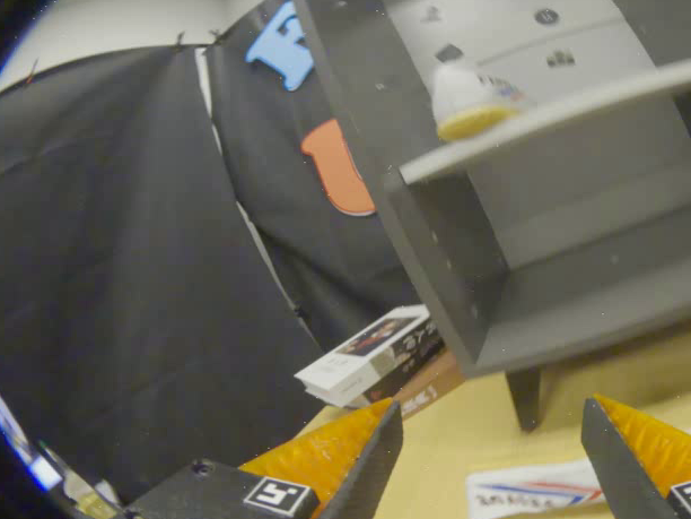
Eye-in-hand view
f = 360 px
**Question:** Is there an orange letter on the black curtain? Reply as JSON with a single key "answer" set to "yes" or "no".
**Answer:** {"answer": "yes"}

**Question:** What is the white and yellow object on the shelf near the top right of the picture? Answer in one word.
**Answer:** Shoe

**Question:** Please tell me the depth of the yellow sole near (x=478, y=123) as seen from the camera. [meters] Just the number.
**Answer:** 0.27

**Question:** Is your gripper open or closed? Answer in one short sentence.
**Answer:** My gripper is open.

